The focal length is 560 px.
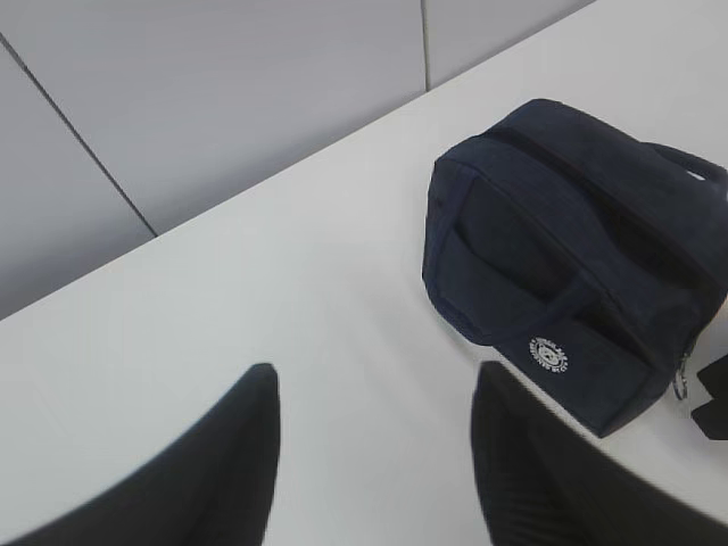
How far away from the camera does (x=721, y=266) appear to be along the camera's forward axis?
1.174 feet

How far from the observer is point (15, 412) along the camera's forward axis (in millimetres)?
570

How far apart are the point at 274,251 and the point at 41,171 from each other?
24.7 cm

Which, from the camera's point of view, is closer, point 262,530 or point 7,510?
point 262,530

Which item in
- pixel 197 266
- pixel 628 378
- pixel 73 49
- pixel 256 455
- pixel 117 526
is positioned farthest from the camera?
pixel 197 266

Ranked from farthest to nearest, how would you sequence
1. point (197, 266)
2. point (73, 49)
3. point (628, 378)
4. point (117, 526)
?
point (197, 266) > point (73, 49) > point (628, 378) > point (117, 526)

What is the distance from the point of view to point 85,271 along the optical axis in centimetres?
69.2

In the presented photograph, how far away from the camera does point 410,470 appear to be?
1.564 feet

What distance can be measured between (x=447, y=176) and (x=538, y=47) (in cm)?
43.5

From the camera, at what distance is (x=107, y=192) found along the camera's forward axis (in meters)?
0.63

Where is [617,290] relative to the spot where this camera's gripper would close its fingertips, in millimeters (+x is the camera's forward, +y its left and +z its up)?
(222, -151, 14)

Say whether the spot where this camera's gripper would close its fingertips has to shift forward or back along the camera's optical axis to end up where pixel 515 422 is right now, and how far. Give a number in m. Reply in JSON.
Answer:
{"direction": "back", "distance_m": 0.027}

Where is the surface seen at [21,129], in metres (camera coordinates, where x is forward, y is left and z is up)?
(0.531, 0.322, 0.118)

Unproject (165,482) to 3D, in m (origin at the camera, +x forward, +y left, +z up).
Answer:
(0.075, 0.027, -0.030)

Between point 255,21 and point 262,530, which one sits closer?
point 262,530

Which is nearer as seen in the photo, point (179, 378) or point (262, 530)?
point (262, 530)

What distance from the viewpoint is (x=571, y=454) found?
8.4cm

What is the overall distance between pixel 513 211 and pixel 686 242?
0.11 m

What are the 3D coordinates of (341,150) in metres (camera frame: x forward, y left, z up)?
(0.708, 0.028, 0.132)

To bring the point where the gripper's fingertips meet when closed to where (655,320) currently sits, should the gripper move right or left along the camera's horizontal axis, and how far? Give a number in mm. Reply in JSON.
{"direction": "right", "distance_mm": 174}

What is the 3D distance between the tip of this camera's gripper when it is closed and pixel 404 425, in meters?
0.40

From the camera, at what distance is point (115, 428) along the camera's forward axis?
543mm

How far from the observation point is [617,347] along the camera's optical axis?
0.37 metres

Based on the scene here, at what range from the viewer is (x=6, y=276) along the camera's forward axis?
0.64 m

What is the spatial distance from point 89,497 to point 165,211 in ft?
1.06

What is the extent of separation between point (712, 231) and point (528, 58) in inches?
17.90

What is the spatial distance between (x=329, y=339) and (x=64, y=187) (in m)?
0.33
